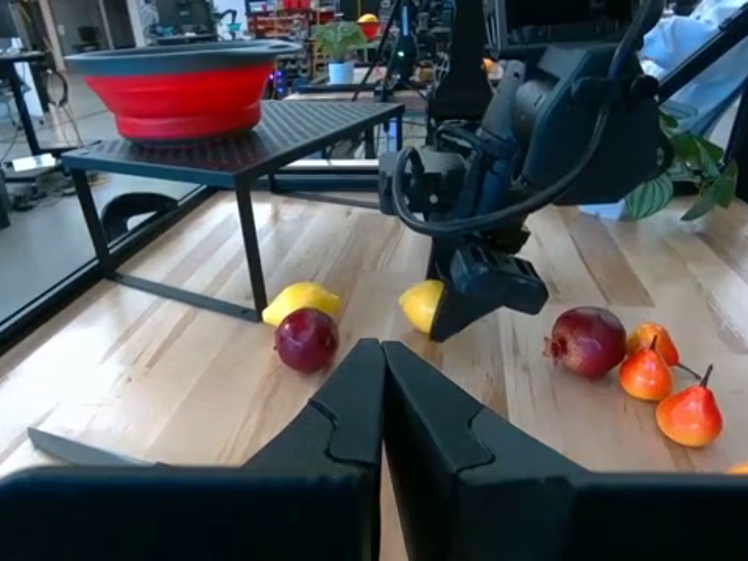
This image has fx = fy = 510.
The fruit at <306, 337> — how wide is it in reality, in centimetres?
~4.6 centimetres
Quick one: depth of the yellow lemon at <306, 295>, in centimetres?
~42.3 centimetres
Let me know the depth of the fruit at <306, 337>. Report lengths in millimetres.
~369 millimetres
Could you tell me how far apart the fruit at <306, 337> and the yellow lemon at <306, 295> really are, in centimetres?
~6.2 centimetres
